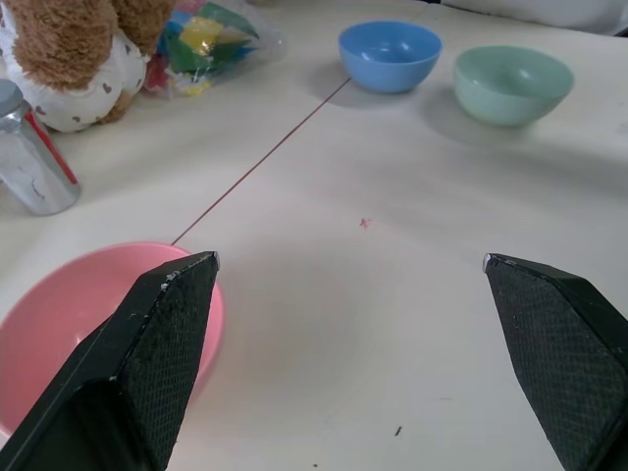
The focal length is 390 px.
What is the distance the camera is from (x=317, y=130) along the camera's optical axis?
421mm

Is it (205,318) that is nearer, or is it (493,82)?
(205,318)

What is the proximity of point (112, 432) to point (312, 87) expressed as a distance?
0.471 m

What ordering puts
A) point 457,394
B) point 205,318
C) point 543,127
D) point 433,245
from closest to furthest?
point 205,318, point 457,394, point 433,245, point 543,127

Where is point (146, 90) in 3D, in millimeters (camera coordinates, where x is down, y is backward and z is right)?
(-176, -462, -199)

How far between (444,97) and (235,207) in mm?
293

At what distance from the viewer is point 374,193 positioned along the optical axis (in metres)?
0.352

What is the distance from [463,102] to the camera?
413 mm

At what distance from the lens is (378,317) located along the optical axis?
0.272 metres

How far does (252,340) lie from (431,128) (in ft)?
0.987

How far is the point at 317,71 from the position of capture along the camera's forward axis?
503 mm

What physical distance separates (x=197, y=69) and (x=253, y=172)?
0.173 m

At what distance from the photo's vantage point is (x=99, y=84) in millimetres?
358

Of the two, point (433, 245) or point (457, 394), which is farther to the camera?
point (433, 245)

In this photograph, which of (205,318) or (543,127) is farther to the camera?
(543,127)

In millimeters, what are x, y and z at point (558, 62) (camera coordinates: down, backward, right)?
(-189, -412, 265)

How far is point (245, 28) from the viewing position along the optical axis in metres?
0.475

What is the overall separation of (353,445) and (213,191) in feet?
0.782

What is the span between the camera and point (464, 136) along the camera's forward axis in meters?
0.410

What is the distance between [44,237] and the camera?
323 mm

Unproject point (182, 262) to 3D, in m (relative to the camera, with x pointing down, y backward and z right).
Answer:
(0.006, -0.089, -0.030)

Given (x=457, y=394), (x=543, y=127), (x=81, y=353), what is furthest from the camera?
(x=543, y=127)

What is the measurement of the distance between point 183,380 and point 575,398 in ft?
0.239
